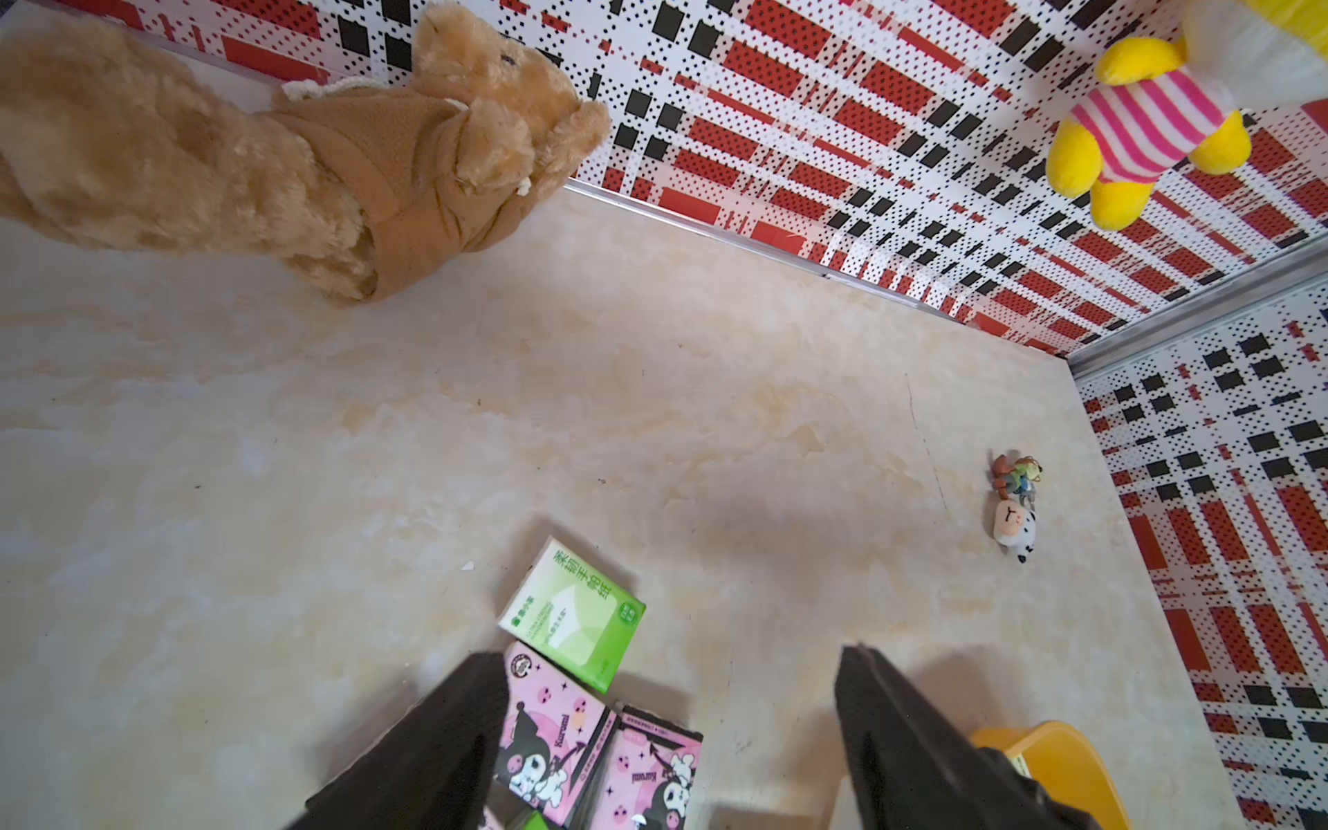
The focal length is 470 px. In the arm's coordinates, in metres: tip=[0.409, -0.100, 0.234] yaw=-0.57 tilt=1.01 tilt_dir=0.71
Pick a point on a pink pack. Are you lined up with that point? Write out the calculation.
Pink pack: pixel (560, 724)
Going straight down, the gripper lands at: (523, 670)
Error right in the picture ≈ 0.023 m
Error up in the picture ≈ -0.025 m
Picture right, in the arm's axes = (cos(yaw), sin(yaw)) = (cos(-0.57), sin(-0.57)) = (0.842, -0.540)
Picture up, in the arm's axes = (-sin(yaw), cos(yaw)) = (0.540, 0.842)
Move = error right × picture right + error up × picture up = 0.023 × (0.842, -0.540) + (-0.025) × (0.540, 0.842) = (0.006, -0.033) m
Target = tip + move = (0.409, -0.100) + (0.006, -0.033) = (0.415, -0.133) m
Length of the move = √(0.006² + (-0.033)²) = 0.034 m
Lined up (within 0.02 m)? 0.034 ≥ 0.02, so no
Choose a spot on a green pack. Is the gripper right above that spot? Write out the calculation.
Green pack: pixel (569, 612)
Going straight down, the gripper lands at: (523, 670)
Error right in the picture ≈ 0.022 m
Error up in the picture ≈ 0.028 m
Picture right, in the arm's axes = (cos(yaw), sin(yaw)) = (cos(-0.57), sin(-0.57)) = (0.842, -0.540)
Picture up, in the arm's axes = (-sin(yaw), cos(yaw)) = (0.540, 0.842)
Move = error right × picture right + error up × picture up = 0.022 × (0.842, -0.540) + 0.028 × (0.540, 0.842) = (0.034, 0.012) m
Target = tip + move = (0.409, -0.100) + (0.034, 0.012) = (0.443, -0.088) m
Length of the move = √(0.034² + 0.012²) = 0.036 m
Lined up (within 0.02 m)? 0.036 ≥ 0.02, so no
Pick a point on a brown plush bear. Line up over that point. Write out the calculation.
Brown plush bear: pixel (371, 180)
Going straight down, the gripper lands at: (523, 670)
Error right in the picture ≈ -0.119 m
Error up in the picture ≈ 0.214 m
Picture right, in the arm's axes = (cos(yaw), sin(yaw)) = (cos(-0.57), sin(-0.57)) = (0.842, -0.540)
Picture up, in the arm's axes = (-sin(yaw), cos(yaw)) = (0.540, 0.842)
Move = error right × picture right + error up × picture up = -0.119 × (0.842, -0.540) + 0.214 × (0.540, 0.842) = (0.015, 0.244) m
Target = tip + move = (0.409, -0.100) + (0.015, 0.244) = (0.424, 0.144) m
Length of the move = √(0.015² + 0.244²) = 0.244 m
Lined up before moving (within 0.02 m)? 0.244 ≥ 0.02, so no
